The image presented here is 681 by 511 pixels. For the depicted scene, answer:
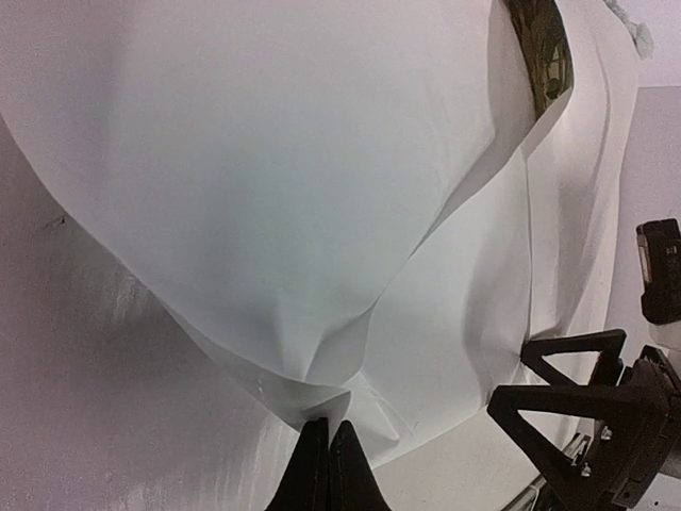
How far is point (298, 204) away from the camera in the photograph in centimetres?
10.7

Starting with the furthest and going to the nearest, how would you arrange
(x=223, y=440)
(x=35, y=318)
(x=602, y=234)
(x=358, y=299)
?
(x=602, y=234)
(x=358, y=299)
(x=223, y=440)
(x=35, y=318)

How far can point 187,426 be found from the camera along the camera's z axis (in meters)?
0.091

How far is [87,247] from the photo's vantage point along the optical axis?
0.239 ft

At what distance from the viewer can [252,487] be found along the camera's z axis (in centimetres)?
10.5

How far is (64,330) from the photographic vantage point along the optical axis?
0.070 m

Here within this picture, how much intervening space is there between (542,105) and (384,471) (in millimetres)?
252

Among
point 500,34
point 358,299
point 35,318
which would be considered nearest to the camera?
point 35,318

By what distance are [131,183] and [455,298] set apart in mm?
144

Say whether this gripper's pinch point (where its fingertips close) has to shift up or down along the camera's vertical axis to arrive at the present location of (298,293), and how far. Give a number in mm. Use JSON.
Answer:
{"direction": "up", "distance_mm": 38}

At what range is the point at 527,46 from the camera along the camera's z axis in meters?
0.204

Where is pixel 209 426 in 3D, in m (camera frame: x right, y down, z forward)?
(-0.036, 0.053, 0.095)

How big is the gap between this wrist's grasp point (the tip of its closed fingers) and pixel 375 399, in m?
0.047

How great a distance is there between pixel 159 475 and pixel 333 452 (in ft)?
0.187

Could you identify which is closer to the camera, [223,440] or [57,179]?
[57,179]

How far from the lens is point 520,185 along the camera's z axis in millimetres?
202

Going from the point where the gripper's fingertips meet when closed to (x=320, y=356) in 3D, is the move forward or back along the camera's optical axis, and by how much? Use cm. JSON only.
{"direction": "forward", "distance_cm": 2.3}

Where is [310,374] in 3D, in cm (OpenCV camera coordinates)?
(-0.7, 4.1, 11.5)

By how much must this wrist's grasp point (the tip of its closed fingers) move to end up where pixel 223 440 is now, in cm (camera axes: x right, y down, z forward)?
(-3.4, 0.7, 0.5)

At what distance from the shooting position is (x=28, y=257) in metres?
0.063

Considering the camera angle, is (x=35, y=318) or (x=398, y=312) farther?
(x=398, y=312)

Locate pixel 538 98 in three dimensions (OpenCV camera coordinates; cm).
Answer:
(14.9, -10.8, 21.5)

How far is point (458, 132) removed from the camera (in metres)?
0.156

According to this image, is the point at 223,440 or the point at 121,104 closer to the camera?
the point at 121,104

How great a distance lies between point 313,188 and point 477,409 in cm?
17.8

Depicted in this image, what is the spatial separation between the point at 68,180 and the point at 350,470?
0.090 m

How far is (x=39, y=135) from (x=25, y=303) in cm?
3.9
